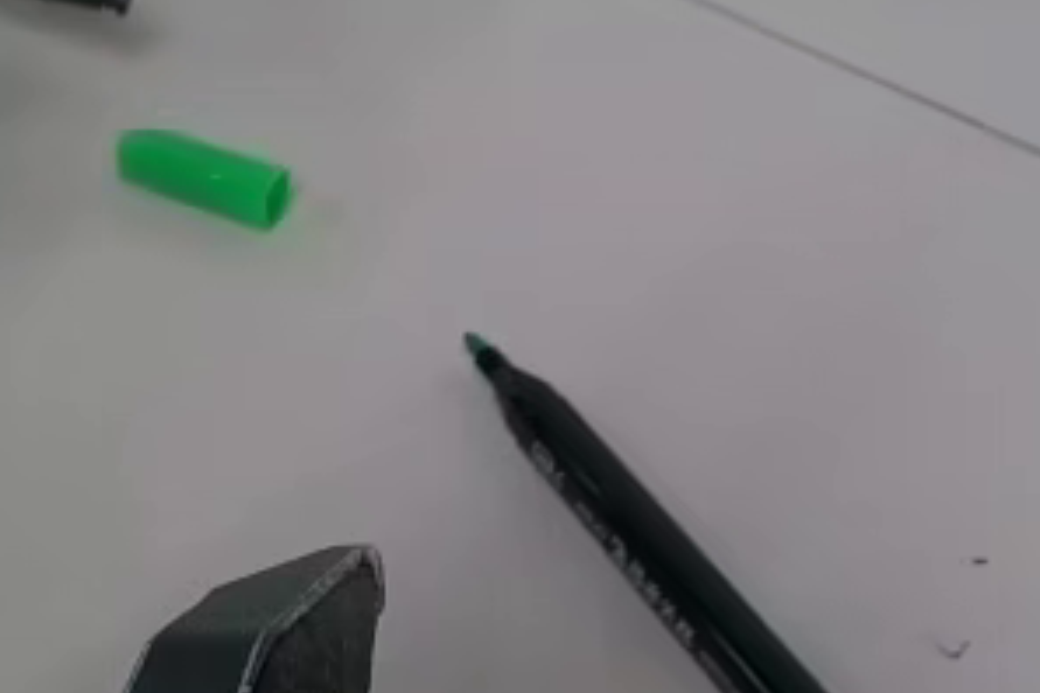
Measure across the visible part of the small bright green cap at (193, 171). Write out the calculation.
Physical size ≈ 3.2 cm
Opposite edges: (121, 147), (287, 203)
Size in the image = √((287 - 121)² + (203 - 147)²) = 175 px
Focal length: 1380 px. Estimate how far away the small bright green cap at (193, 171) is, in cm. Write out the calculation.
Distance = focal length · physical size / size in the image = 1380 · 3.2 / 175 = 25.2 cm
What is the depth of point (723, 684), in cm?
19.2
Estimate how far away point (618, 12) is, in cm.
31.8
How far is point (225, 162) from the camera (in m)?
0.25
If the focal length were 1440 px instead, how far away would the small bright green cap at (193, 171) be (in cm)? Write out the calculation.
Distance = focal length · physical size / size in the image = 1440 · 3.2 / 175 = 26.3 cm
